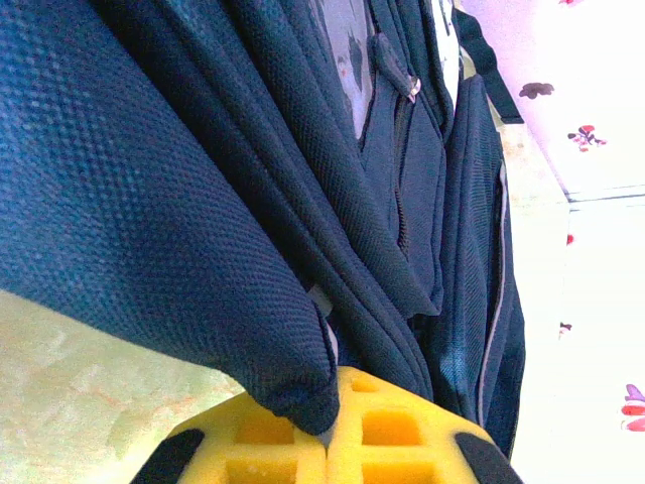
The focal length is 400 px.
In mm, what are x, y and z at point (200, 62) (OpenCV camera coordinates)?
(-20, -29, 63)

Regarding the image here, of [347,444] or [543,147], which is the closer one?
[347,444]

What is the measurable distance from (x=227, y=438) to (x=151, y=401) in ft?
0.47

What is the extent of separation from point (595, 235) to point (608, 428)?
0.33 m

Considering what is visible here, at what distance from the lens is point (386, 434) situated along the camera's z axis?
0.07 m

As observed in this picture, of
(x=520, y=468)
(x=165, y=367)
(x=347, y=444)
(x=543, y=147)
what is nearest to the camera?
(x=347, y=444)

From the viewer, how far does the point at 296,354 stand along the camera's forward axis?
0.07 m

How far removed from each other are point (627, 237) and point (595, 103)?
28.7 cm

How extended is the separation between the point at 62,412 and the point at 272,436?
13.4 cm

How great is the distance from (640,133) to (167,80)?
71.5 cm

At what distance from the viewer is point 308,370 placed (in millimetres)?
66

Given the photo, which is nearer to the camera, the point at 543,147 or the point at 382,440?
the point at 382,440

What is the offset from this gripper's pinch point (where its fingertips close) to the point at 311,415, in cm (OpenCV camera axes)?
(-0.3, -0.2, -3.2)

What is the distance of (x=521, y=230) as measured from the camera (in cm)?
54.0

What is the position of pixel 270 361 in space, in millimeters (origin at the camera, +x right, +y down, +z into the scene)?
(-8, 19, 63)

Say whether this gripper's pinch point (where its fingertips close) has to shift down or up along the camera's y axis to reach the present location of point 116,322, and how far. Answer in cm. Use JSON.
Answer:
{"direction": "up", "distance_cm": 1.9}

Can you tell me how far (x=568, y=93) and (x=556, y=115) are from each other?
0.150 feet

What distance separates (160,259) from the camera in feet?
0.18

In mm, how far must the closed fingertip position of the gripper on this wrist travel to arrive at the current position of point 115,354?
121

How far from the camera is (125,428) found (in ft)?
0.57

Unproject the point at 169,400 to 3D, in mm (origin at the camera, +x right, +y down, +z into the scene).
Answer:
(-73, 76, 188)

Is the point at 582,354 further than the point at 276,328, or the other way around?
the point at 582,354

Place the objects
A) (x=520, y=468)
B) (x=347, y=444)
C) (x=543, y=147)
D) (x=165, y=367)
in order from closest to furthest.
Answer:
1. (x=347, y=444)
2. (x=165, y=367)
3. (x=520, y=468)
4. (x=543, y=147)

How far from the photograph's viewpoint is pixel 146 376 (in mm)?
181

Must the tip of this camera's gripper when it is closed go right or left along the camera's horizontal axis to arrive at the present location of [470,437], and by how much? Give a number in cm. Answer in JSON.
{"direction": "right", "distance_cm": 2.2}

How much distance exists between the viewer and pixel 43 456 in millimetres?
153

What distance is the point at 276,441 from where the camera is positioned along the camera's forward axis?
2.71 inches
